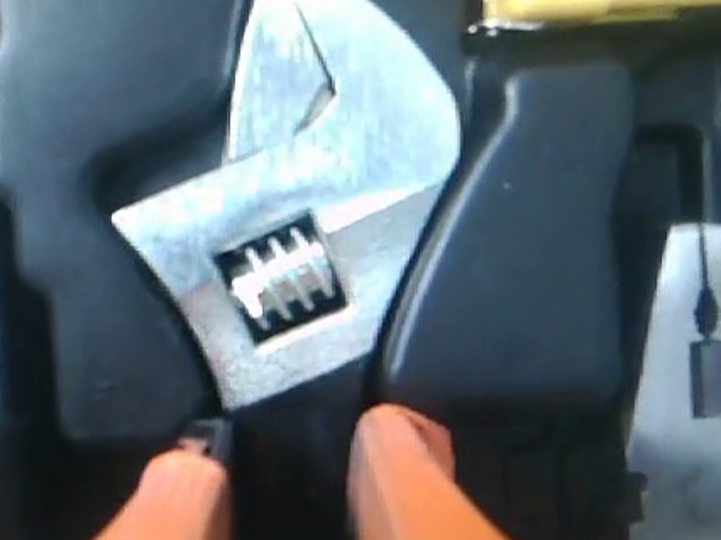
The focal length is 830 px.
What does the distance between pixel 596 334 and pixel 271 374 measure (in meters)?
0.043

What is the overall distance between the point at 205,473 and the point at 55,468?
31mm

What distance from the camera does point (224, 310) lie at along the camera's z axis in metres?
0.109

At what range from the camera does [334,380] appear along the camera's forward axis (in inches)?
4.40

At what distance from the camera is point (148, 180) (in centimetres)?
10.9

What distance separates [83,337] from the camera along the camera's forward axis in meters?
0.107

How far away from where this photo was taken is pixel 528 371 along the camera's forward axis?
0.112 metres

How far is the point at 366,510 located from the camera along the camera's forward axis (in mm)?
90

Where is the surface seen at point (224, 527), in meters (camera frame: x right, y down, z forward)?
(-0.014, 0.026, 0.084)

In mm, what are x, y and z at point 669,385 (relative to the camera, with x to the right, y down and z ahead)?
(41, 15, 117)

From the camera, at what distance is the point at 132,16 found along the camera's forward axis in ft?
0.341

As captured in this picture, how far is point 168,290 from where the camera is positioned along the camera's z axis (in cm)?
10.9

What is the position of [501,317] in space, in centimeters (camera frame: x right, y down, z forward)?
(1.8, 0.6, 11.1)

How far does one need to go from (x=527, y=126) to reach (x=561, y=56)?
0.033 feet

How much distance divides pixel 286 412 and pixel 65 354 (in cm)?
3.0

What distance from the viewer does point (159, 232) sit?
107 mm

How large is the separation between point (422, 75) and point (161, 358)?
50 mm
